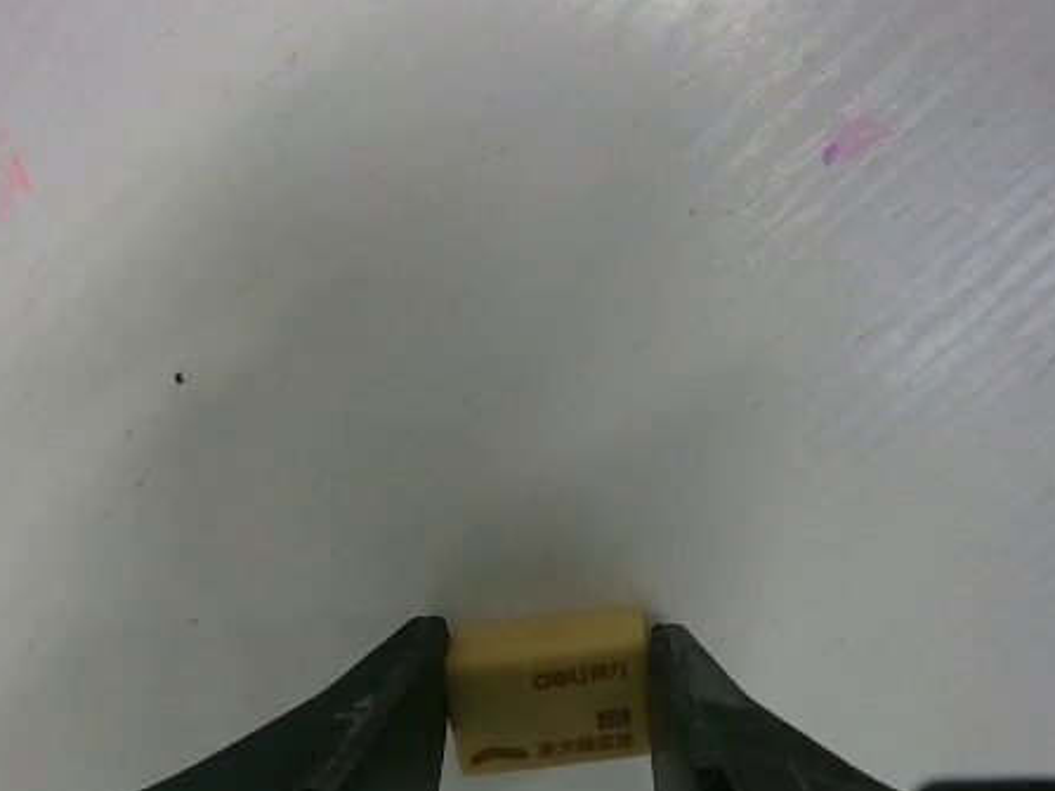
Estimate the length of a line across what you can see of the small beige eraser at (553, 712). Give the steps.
Physical size ≈ 2.4 cm
Opposite edges: (542, 618), (560, 766)
Size in pixels = √((560 − 542)² + (766 − 618)²) = 149 px
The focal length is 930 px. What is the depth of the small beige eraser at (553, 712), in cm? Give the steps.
Depth = focal length × physical size / size in pixels = 930 × 2.4 / 149 = 15.0 cm
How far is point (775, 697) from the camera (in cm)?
15.9
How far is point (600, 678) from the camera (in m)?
0.141
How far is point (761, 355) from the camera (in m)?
0.134
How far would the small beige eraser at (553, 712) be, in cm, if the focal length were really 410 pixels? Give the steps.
Depth = focal length × physical size / size in pixels = 410 × 2.4 / 149 = 6.6 cm
